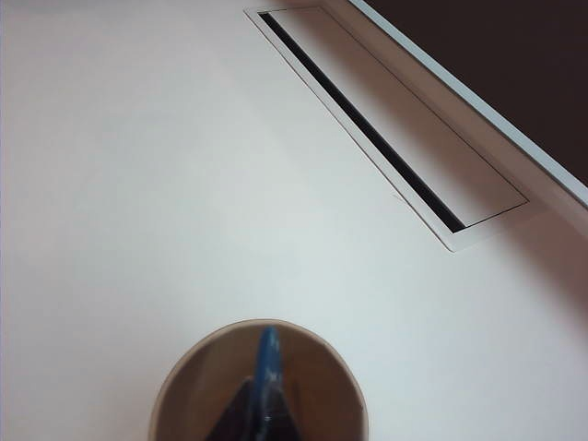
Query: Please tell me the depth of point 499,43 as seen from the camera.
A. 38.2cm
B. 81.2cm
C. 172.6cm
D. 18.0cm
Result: A. 38.2cm
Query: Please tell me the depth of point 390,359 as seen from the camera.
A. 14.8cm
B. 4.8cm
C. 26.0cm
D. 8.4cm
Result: C. 26.0cm
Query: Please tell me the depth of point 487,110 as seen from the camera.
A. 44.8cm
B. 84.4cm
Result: A. 44.8cm
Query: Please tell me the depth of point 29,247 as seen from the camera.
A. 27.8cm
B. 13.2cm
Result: A. 27.8cm
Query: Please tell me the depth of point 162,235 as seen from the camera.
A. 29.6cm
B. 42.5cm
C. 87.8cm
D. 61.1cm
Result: A. 29.6cm
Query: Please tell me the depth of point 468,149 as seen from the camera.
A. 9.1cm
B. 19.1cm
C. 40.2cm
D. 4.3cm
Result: C. 40.2cm
